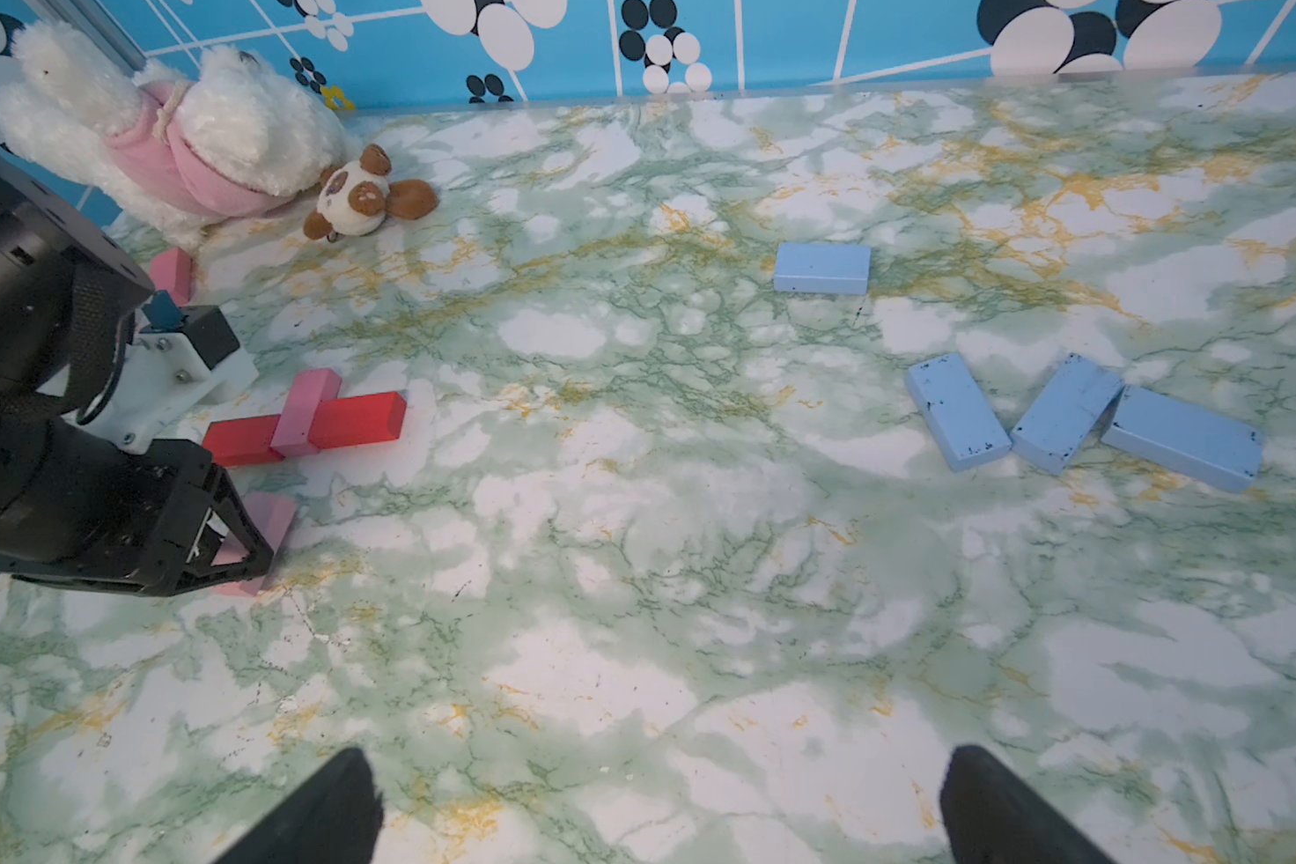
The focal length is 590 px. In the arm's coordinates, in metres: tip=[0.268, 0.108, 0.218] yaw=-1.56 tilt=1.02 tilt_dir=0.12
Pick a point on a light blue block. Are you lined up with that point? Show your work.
Light blue block: pixel (1207, 446)
Spot straight below the gripper: (725, 814)
Offset right in the image ≈ 0.246 m
Offset up in the image ≈ 0.147 m
Image right, in the arm's axes = (cos(yaw), sin(yaw)) = (cos(-1.56), sin(-1.56)) = (0.011, -1.000)
Image up, in the arm's axes = (-sin(yaw), cos(yaw)) = (1.000, 0.011)
Move = offset right × image right + offset up × image up = 0.246 × (0.011, -1.000) + 0.147 × (1.000, 0.011) = (0.150, -0.244) m
Target = tip + move = (0.268, 0.108) + (0.150, -0.244) = (0.418, -0.136) m
Length of the move = √(0.150² + (-0.244)²) = 0.286 m
Lined up (within 0.02 m)? 0.286 ≥ 0.02, so no
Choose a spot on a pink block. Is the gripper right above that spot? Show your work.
Pink block: pixel (315, 387)
Spot straight below the gripper: (725, 814)
Offset right in the image ≈ -0.281 m
Offset up in the image ≈ 0.247 m
Image right, in the arm's axes = (cos(yaw), sin(yaw)) = (cos(-1.56), sin(-1.56)) = (0.011, -1.000)
Image up, in the arm's axes = (-sin(yaw), cos(yaw)) = (1.000, 0.011)
Move = offset right × image right + offset up × image up = -0.281 × (0.011, -1.000) + 0.247 × (1.000, 0.011) = (0.244, 0.284) m
Target = tip + move = (0.268, 0.108) + (0.244, 0.284) = (0.512, 0.392) m
Length of the move = √(0.244² + 0.284²) = 0.374 m
Lined up (within 0.02 m)? 0.374 ≥ 0.02, so no
